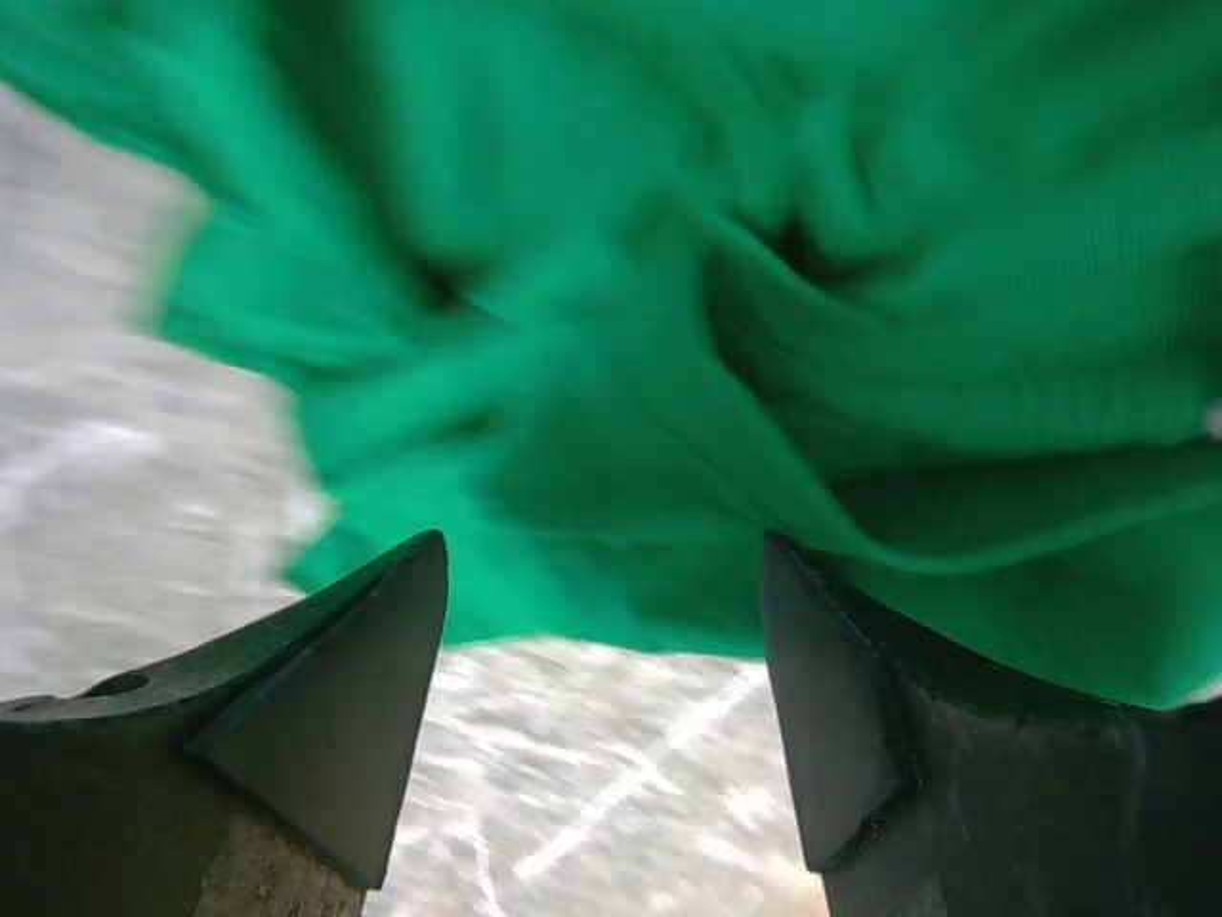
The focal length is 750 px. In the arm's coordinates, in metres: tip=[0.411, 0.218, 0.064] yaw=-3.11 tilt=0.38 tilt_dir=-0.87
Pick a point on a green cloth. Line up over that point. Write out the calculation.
Green cloth: at (621, 287)
Going straight down, the gripper lands at: (630, 477)
Offset right in the picture ≈ -0.002 m
Offset up in the picture ≈ 0.044 m
Picture right, in the arm's axes = (cos(yaw), sin(yaw)) = (cos(-3.11), sin(-3.11)) = (-1.000, -0.032)
Picture up, in the arm's axes = (-sin(yaw), cos(yaw)) = (0.032, -1.000)
Move = offset right × picture right + offset up × picture up = -0.002 × (-1.000, -0.032) + 0.044 × (0.032, -1.000) = (0.003, -0.044) m
New position = tip + move = (0.411, 0.218) + (0.003, -0.044) = (0.414, 0.174) m
Distance to move = √(0.003² + (-0.044)²) = 0.044 m
Already lined up (within 0.02 m)? 0.044 ≥ 0.02, so no
